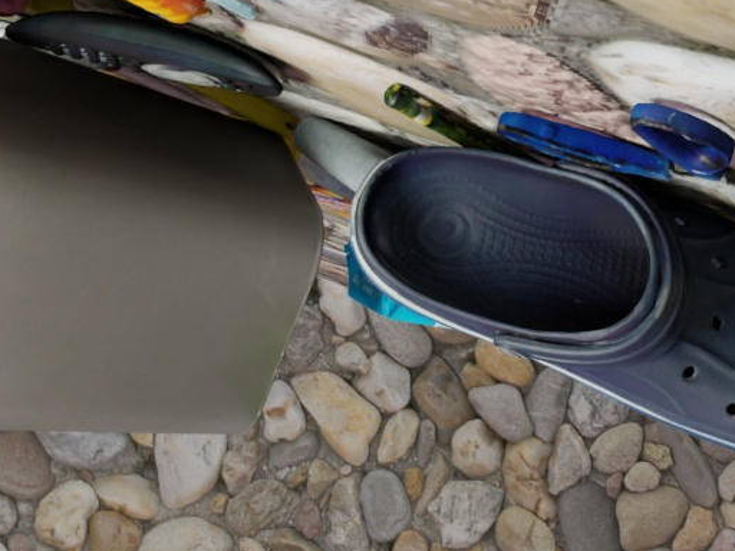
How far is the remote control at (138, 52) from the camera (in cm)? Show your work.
Edges: (5, 27), (278, 76)
True size parallel to the image plane: about 13.7 cm
Apparent size = sqrt((278 - 5)^2 + (76 - 27)^2) = 277 px
Focal length: about 1320 px
Distance from the camera = focal length * true size / apparent size = 1320 * 13.7 / 277 = 65.3 cm
